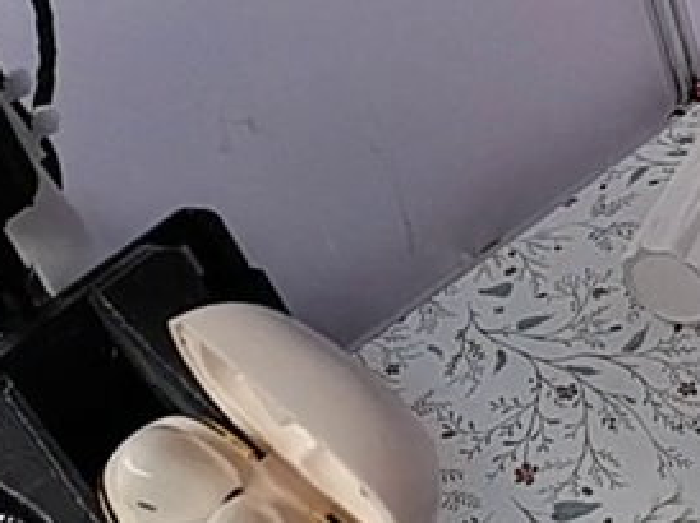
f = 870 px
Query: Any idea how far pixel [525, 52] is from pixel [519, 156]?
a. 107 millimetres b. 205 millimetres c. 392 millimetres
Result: a
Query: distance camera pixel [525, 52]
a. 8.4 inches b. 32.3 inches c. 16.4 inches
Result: b
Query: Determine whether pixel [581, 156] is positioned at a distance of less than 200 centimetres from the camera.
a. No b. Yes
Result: b
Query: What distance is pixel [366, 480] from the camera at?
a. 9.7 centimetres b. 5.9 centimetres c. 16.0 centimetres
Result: a
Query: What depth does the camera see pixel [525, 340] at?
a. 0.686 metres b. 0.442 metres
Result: a
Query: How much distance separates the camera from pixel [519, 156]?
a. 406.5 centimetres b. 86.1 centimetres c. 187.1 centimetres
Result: b
